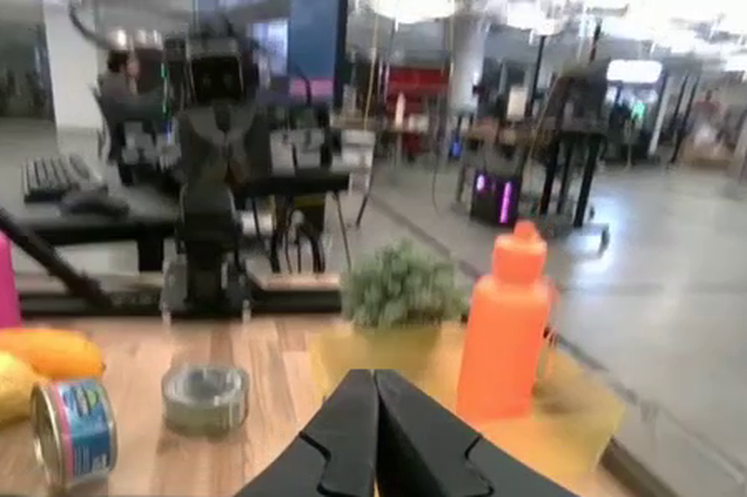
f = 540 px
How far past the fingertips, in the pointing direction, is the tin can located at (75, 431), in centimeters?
24.0
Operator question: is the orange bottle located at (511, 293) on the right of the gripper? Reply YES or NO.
YES
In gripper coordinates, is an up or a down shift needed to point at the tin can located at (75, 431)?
down
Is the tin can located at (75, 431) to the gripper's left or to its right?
left
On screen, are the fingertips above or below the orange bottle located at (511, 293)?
below
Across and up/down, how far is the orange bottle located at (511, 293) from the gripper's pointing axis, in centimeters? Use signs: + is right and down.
16.6, 11.7
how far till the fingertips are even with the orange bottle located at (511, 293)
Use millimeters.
380
